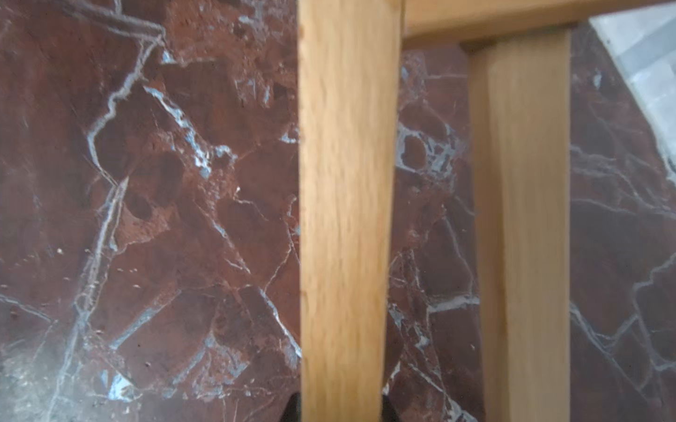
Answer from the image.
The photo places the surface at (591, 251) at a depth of twenty centimetres.
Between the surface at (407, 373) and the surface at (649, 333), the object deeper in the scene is the surface at (649, 333).
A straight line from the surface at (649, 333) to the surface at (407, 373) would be sixteen centimetres long.
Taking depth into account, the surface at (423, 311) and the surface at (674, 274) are eighteen centimetres apart.
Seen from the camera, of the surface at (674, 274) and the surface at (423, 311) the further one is the surface at (674, 274).
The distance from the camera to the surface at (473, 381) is seventeen centimetres.
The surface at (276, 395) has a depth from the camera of fifteen centimetres.
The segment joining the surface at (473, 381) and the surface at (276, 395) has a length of eleven centimetres.
